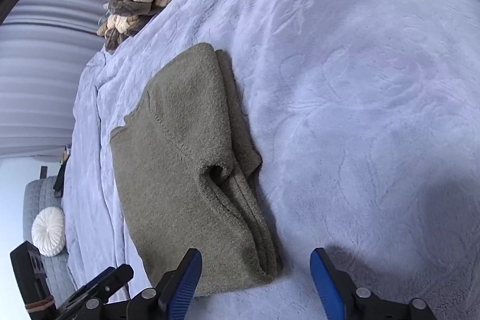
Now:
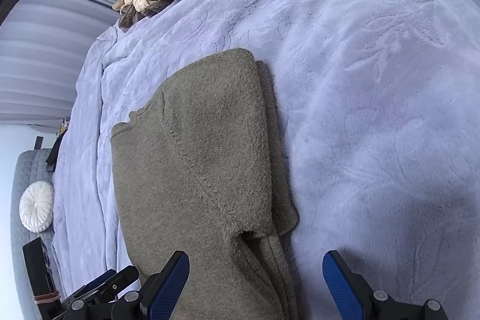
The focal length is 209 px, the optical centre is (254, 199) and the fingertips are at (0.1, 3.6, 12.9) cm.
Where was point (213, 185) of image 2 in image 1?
[188, 146]
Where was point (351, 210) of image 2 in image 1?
[299, 136]
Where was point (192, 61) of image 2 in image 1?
[168, 62]
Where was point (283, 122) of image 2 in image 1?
[240, 90]
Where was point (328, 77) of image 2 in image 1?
[265, 43]
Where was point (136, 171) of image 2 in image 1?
[132, 158]
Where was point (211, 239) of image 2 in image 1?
[191, 192]
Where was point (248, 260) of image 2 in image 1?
[218, 196]
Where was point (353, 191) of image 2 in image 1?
[298, 121]
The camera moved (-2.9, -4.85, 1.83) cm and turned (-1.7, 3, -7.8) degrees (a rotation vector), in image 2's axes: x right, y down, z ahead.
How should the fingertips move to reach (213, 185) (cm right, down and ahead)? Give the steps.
Match in image 1: (188, 146)
Lens distortion: too large to triangulate
Depth by eye ≈ 14.8 cm
Right of the camera = (x − centre x) × depth / focal length = (213 − 254) × 14.8 / 209 = -2.9 cm
Down from the camera = (y − centre y) × depth / focal length = (185 − 199) × 14.8 / 209 = -1.0 cm
From the fingertips = (right, down, depth) − fingertips = (-2.9, -1.0, 14.8) − (0.1, 3.6, 12.9) = (-3.0, -4.6, 1.9) cm
Between the fingers? no
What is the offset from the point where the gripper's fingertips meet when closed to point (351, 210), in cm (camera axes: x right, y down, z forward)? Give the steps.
Match in image 1: (299, 136)
Lens distortion: small
Corrected for the turn = (299, 136) rotated by (1.7, -3, 7.8) degrees = (297, 136)
Disparity in y = 136 − 210 = -74 px
Pixels from centre = 136 − 199 = -63 px
Depth = (focal length × move down − pixels from centre × move ahead) / disparity = (209 × (-4.85) − (-63) × 1.83) / (-74) = (-1013.65 − (-115.29)) / (-74) = -898.36 / (-74) = 12.1 cm
Right of the camera ≈ 6.1 cm
Down from the camera ≈ 0.7 cm
From the fingertips = (right, down, depth) − fingertips = (6.1, 0.7, 12.1) − (0.1, 3.6, 12.9) = (6.0, -2.9, -0.8) cm
Between the fingers? no
